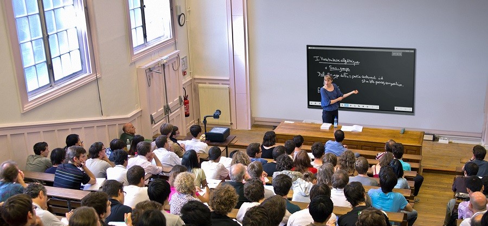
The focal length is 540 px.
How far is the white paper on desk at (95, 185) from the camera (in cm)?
612.9
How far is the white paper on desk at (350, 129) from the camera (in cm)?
949.2
